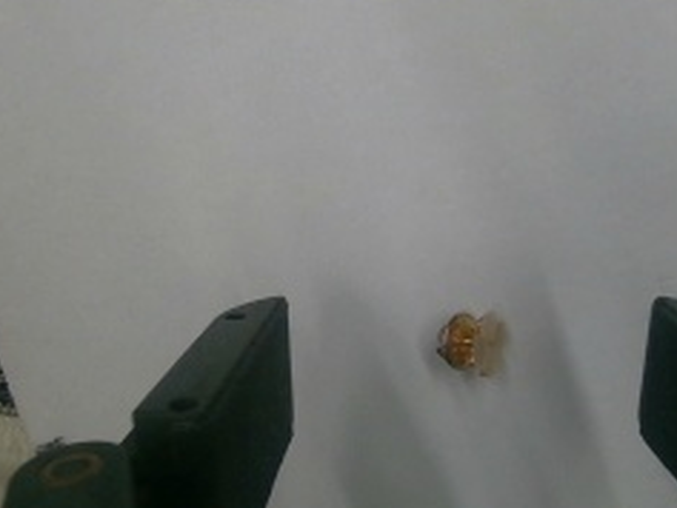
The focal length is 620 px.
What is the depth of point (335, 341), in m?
0.124
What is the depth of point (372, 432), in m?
0.124
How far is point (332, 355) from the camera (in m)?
0.124
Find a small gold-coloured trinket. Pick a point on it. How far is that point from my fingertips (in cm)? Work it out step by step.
Where the fingertips would meet: pixel (451, 335), depth ≈ 11.2 cm
Small gold-coloured trinket: pixel (472, 335), depth ≈ 12.3 cm
Forward = object depth - fingertip depth = 12.3 - 11.2 = 1.1 cm
Right of the fingertips ≈ 0.5 cm
Down from the fingertips ≈ 0.1 cm
Total distance = √(forward² + right² + down²) = √(1.1² + 0.5² + 0.1²) = 1.2 cm
